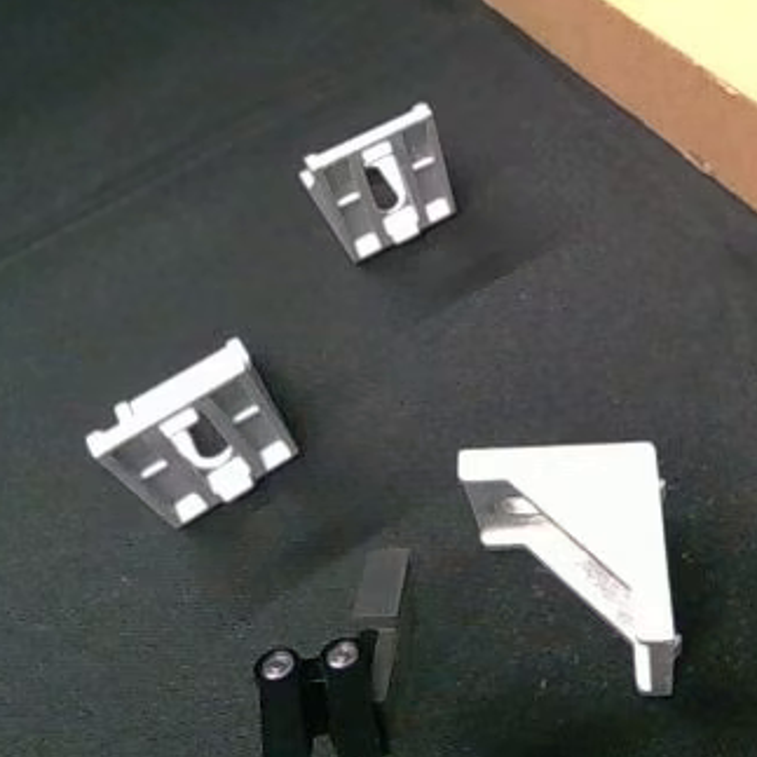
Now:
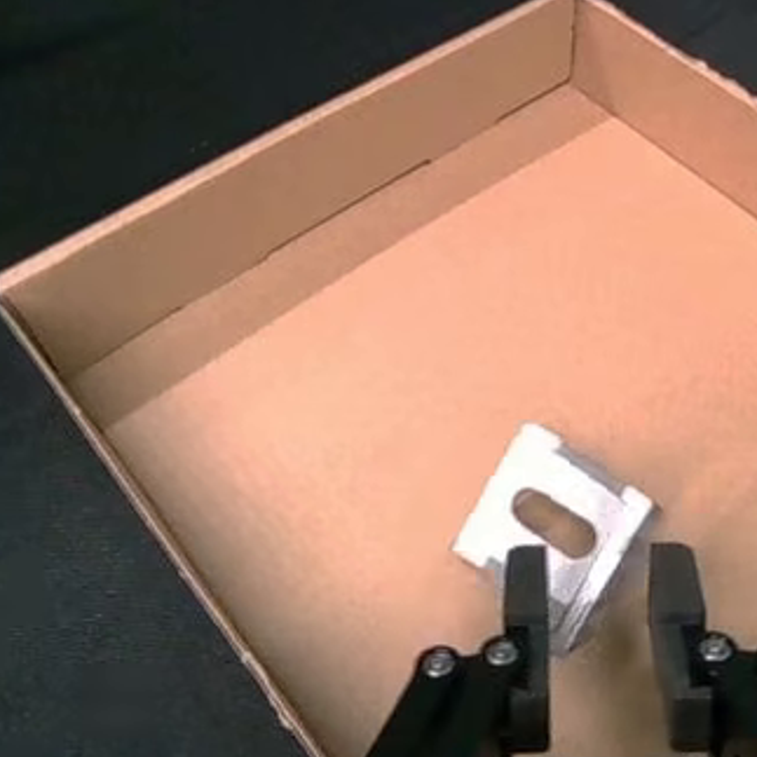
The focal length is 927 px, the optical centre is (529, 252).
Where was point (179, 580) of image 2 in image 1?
[608, 99]
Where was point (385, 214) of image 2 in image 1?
out of view
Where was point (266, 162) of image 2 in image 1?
out of view
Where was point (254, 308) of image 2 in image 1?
out of view
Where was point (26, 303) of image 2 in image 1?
out of view
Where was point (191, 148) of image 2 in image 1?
out of view
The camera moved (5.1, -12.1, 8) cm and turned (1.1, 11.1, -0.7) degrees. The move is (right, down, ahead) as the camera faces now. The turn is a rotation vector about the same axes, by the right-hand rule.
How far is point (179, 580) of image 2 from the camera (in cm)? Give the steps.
Same point in image 1: (608, 99)
Lens distortion: small
Corrected for the turn = (608, 99) rotated by (-1.1, -11.1, 0.7) degrees = (430, 117)
Shift in y = 117 − 580 = -463 px
Pixels from centre = 117 − 252 = -135 px
Depth = (focal length × move down − pixels from centre × move ahead) ÷ shift = (927 × (-12.1) − (-135) × 8) ÷ (-463) = (-11216.7 − (-1080)) ÷ (-463) = -10136.7 ÷ (-463) = 21.9 cm
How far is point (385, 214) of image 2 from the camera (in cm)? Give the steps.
Same point in image 1: out of view, so can't triangulate
Depth by eye ≈ 29.4 cm
